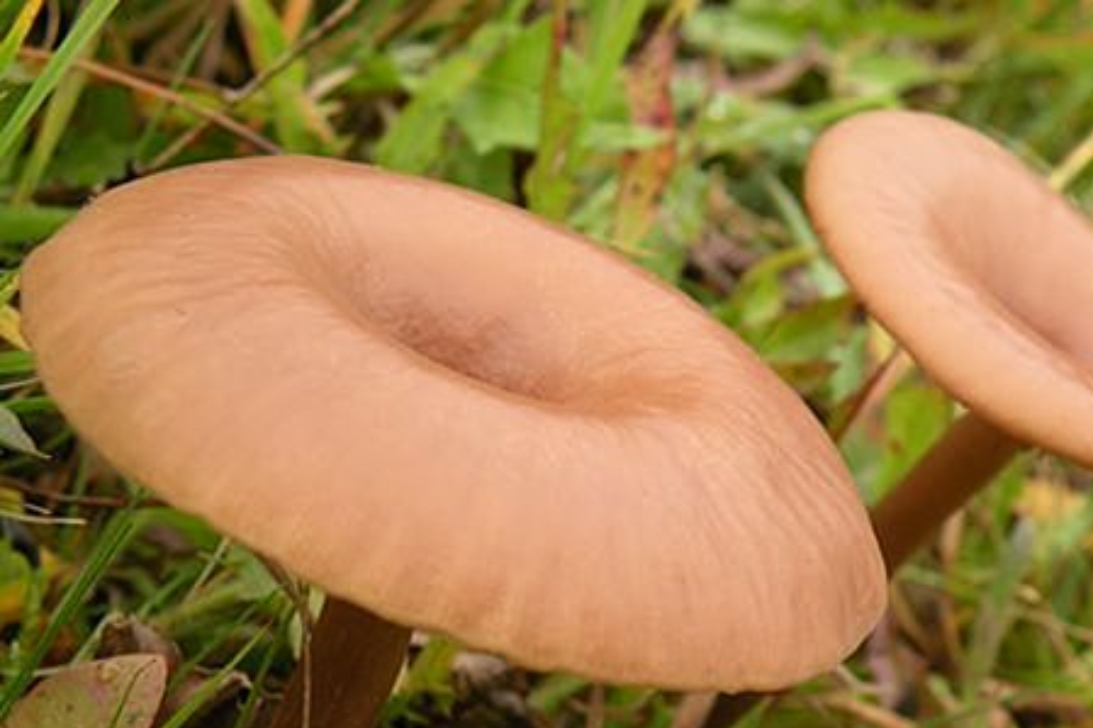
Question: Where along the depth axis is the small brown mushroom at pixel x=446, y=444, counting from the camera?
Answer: About 15.0 centimetres from the camera.

